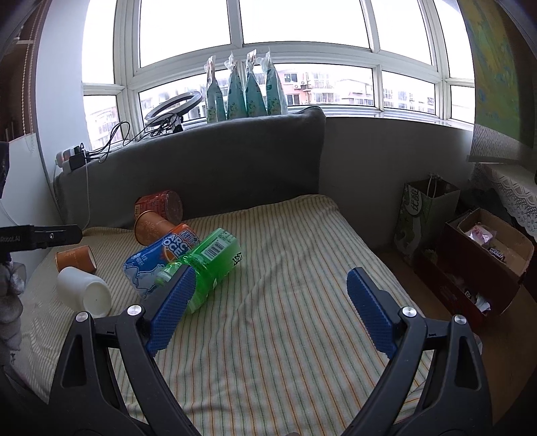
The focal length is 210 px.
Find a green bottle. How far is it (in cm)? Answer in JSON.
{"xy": [218, 253], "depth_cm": 25.4}
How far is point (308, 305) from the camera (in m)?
0.22
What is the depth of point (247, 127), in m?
0.42
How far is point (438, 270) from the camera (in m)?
0.41
